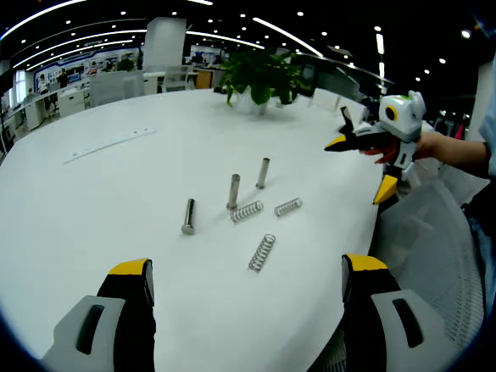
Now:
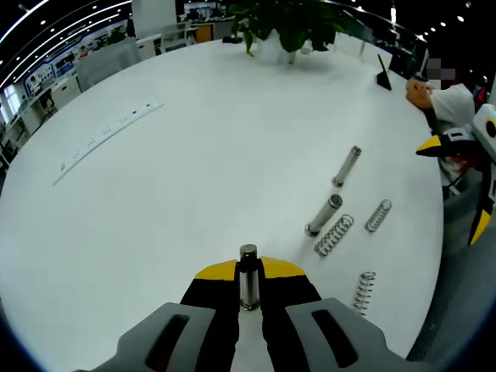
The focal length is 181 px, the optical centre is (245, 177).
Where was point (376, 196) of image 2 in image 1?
[290, 195]
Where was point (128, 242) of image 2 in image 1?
[116, 198]
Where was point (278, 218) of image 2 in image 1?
[210, 198]
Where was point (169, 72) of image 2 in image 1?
[165, 109]
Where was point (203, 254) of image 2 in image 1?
[160, 208]
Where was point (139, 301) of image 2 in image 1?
[111, 228]
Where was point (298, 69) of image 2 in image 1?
[267, 119]
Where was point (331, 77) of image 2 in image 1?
[292, 126]
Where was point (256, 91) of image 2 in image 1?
[223, 131]
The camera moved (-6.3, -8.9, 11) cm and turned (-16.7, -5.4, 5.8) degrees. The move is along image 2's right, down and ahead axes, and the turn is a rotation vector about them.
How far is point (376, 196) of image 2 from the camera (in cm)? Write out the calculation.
In image 1: (290, 195)
Lens distortion: too large to triangulate
Depth by eye ≈ 19.7 cm
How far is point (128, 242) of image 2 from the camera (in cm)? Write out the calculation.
In image 1: (116, 198)
Lens distortion: too large to triangulate
Depth by eye ≈ 15.6 cm
